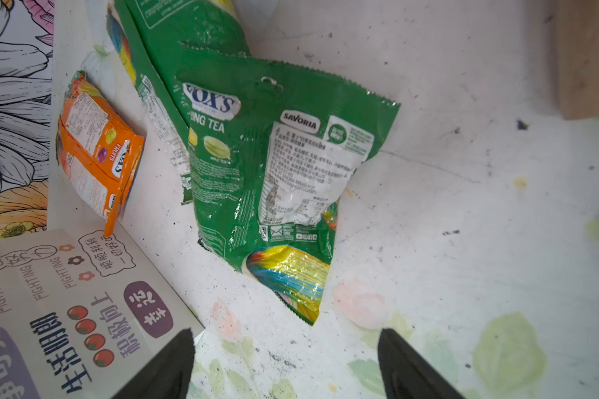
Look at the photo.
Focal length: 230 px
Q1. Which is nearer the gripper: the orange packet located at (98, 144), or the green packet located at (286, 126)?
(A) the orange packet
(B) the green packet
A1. B

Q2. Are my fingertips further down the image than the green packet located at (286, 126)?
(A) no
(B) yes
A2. B

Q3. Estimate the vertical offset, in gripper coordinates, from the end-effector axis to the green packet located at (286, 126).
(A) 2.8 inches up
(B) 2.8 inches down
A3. A

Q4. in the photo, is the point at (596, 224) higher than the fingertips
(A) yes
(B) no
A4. A

